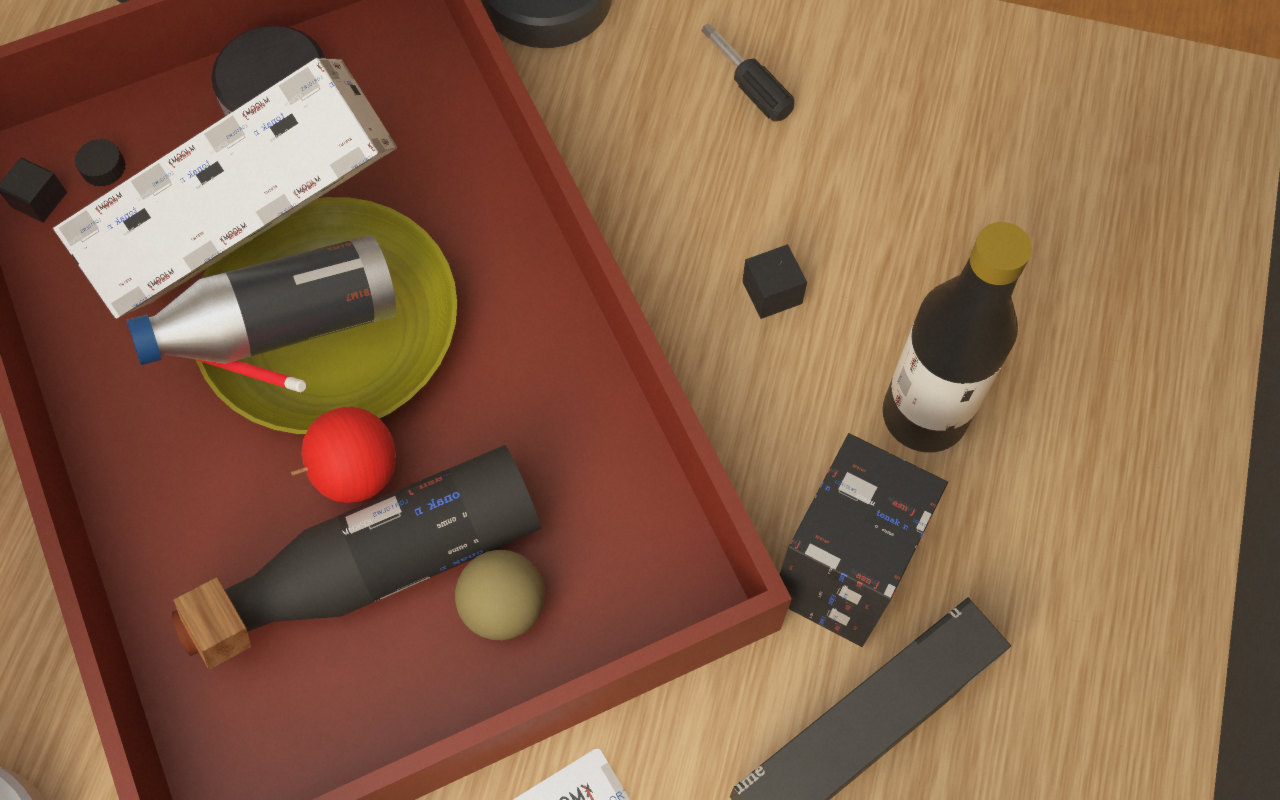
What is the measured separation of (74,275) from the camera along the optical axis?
101.8 centimetres

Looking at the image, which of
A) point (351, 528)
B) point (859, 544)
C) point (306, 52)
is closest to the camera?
point (859, 544)

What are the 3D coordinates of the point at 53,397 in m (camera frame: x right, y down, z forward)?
(-0.407, -0.002, 0.979)

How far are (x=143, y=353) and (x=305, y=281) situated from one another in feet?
0.36

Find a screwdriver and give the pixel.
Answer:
(754,80)

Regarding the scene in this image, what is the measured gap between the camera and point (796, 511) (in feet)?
3.11

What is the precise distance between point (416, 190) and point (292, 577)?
0.32 metres

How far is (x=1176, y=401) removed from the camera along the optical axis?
98.0 cm

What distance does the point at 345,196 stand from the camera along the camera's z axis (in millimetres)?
1043

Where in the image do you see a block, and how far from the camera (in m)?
(32, 189), 1.012 m

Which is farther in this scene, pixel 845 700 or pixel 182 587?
pixel 182 587

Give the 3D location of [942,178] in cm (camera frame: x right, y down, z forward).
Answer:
(22.5, -16.5, 105.2)

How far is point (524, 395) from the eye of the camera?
97.9cm

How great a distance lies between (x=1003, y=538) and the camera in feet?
3.08

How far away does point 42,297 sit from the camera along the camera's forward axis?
101.1 centimetres

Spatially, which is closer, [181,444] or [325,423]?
[325,423]

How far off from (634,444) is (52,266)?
0.44 meters

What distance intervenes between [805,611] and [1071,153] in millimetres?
417

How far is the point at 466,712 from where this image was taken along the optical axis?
2.927ft
